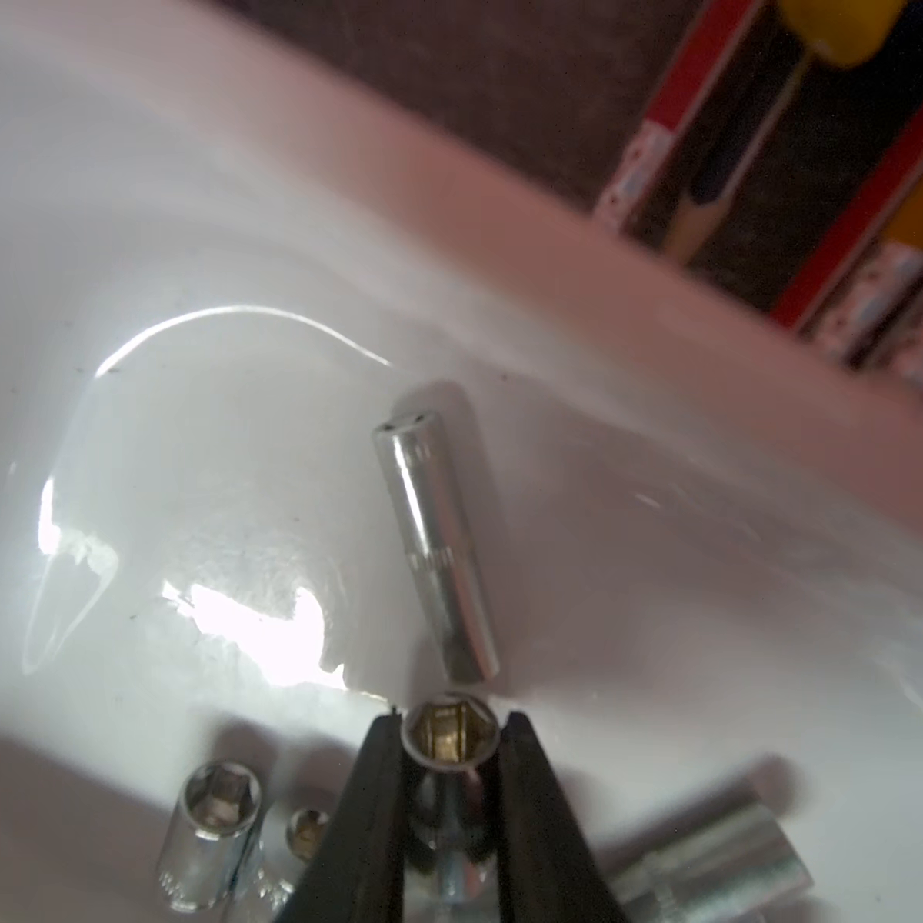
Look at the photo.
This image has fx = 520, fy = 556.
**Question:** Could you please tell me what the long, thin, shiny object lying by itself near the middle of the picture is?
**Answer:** It looks like a long, slim metal socket for a wrench.

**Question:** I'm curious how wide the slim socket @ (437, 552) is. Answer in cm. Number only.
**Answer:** 1.2

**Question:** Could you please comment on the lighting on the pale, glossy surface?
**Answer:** Bright, with strong glare spots

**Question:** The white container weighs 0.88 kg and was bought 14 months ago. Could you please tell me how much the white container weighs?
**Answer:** 0.88 kg

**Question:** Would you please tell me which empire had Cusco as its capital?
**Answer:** Cusco was the capital of the Inca Empire.

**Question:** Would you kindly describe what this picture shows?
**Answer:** A gripper with dark fingers holds a shiny metal piece above a glossy white container with other metal pieces in it, and some red and yellow items lie outside on a dark surface.

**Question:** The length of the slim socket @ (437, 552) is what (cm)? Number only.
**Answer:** 4.9

